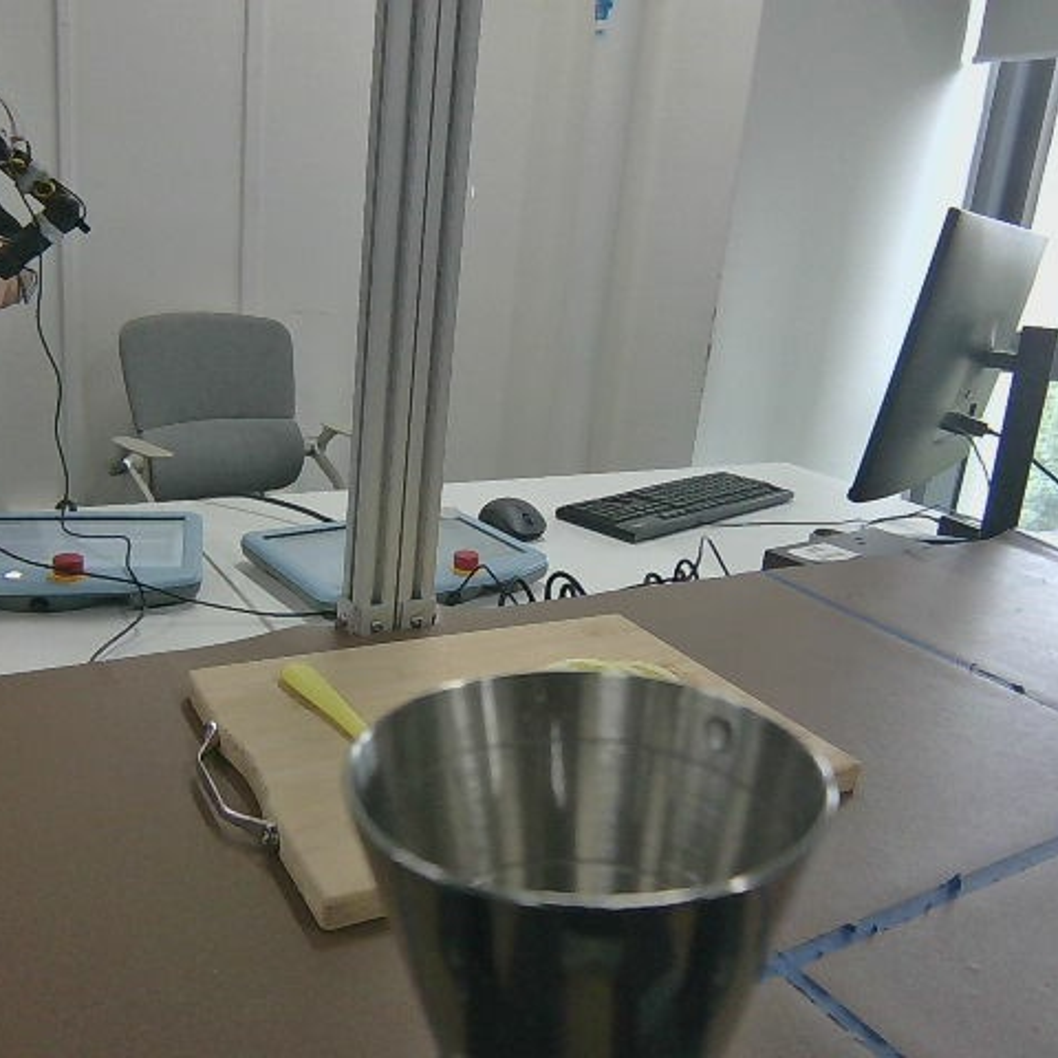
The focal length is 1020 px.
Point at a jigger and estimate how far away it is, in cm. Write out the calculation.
Pixel: (525, 915)
Edge pixels: (371, 865), (799, 865)
Span in the image = 799 - 371 = 428 px
Physical span ≈ 7.6 cm
Depth = focal length * physical span / span in the image = 1020 * 7.6 / 428 = 18.1 cm
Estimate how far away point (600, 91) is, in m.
2.699
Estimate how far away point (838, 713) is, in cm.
69.4
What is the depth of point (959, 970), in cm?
45.2
